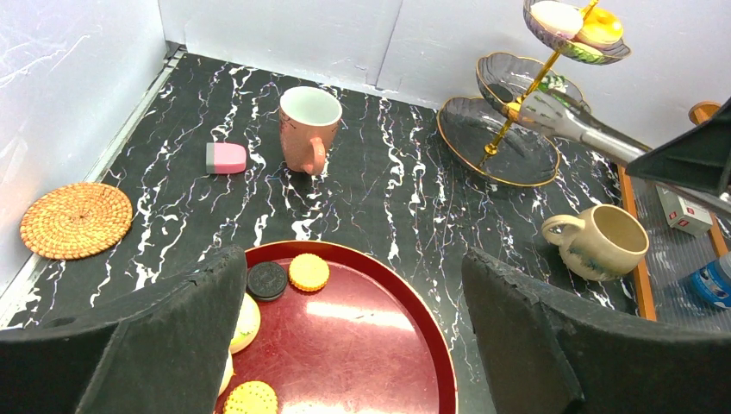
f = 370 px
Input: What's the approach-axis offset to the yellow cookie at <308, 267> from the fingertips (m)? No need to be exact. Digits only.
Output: 0.15
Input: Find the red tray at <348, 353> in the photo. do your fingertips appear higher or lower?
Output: higher
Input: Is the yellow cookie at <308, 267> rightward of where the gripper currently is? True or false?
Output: false
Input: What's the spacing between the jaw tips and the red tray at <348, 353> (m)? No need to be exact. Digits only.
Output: 0.29
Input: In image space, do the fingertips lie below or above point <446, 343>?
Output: above
